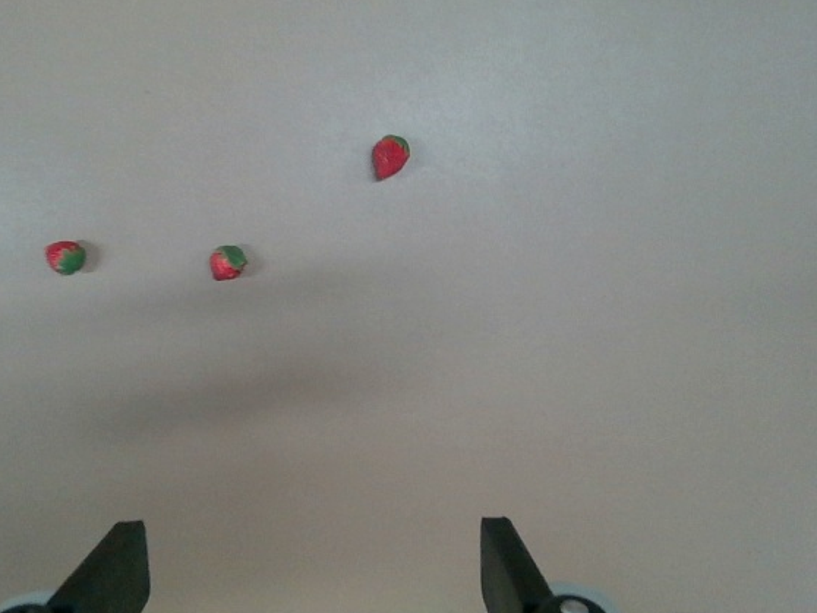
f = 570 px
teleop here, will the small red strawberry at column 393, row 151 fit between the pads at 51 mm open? Yep.
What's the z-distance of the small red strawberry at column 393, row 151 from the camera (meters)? About 0.501 m.
